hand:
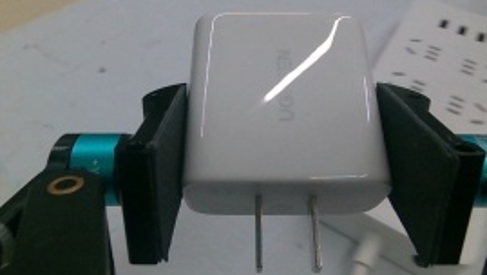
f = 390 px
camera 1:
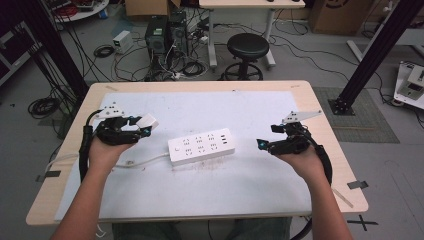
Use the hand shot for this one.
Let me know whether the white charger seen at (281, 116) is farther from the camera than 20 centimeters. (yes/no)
no
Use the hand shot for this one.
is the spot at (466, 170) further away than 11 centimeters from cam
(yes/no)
no
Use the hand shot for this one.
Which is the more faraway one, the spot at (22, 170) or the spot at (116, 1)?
spot at (116, 1)
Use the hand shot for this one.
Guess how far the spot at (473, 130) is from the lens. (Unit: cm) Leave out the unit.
23.1
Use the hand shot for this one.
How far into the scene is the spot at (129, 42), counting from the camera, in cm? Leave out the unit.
31.2
